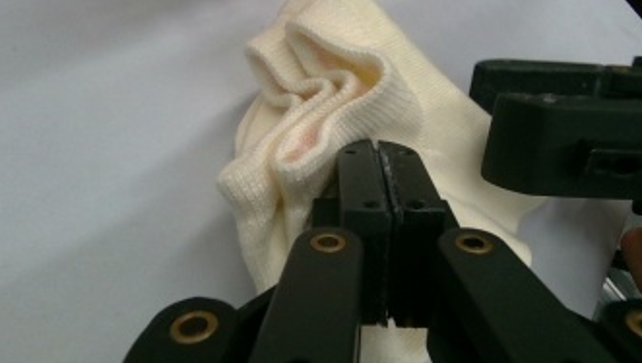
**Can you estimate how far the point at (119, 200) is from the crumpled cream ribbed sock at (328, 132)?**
approx. 5.2 cm

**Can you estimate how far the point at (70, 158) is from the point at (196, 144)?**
approx. 2.9 cm

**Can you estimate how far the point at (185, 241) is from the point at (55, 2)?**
approx. 7.2 cm

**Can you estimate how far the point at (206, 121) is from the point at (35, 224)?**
approx. 4.7 cm

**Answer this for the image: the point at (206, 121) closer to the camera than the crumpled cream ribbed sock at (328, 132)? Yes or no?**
no

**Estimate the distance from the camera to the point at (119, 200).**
approx. 9.9 cm

